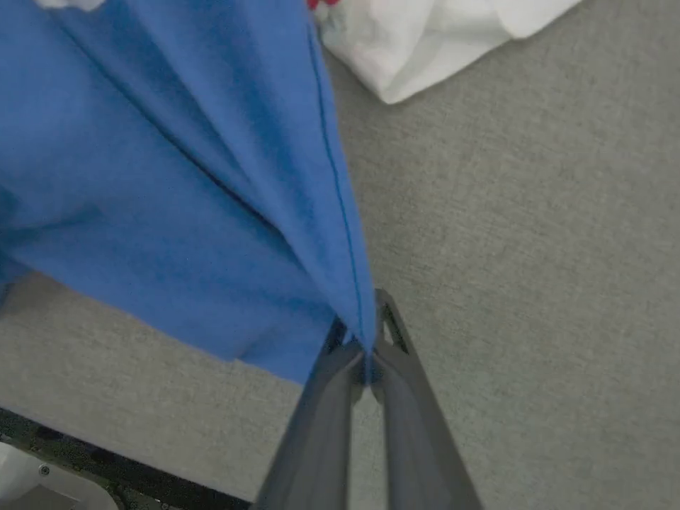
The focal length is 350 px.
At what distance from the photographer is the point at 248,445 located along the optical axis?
0.450 ft

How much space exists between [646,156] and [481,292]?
0.088 metres

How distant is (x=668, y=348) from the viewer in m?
0.129

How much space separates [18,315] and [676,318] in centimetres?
25.8

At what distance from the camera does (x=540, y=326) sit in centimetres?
12.9

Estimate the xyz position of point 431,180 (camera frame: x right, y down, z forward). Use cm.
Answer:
(3.3, -2.8, 12.7)

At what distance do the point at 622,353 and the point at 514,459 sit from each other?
2.39 inches

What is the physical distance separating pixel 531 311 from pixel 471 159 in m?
0.062

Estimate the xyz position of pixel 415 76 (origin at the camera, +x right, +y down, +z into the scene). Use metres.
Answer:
(0.027, -0.065, 0.125)

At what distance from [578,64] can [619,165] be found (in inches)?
1.71

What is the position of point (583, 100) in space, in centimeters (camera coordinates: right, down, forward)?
(9.5, -6.1, 12.8)

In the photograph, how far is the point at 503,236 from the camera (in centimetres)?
12.7

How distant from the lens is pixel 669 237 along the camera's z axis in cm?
12.8

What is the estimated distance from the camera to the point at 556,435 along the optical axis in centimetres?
13.3

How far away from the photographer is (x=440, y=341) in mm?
130

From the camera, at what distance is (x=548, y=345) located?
0.129m

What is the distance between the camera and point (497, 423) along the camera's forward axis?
133mm
